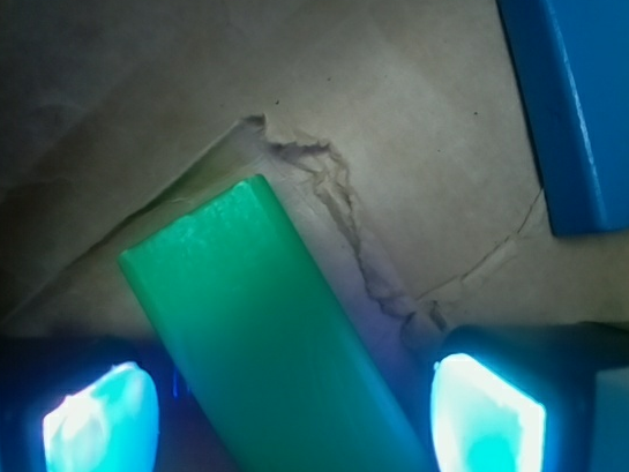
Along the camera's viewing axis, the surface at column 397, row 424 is 6.4 centimetres out.
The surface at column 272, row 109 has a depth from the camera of 8.1 centimetres.
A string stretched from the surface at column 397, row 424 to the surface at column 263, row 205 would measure 4.3 centimetres.
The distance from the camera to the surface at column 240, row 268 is 6.2 centimetres.
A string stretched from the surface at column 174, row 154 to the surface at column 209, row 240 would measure 2.6 centimetres.
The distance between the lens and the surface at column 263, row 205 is 6.3 centimetres.
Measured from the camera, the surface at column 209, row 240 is 6.2 centimetres away.
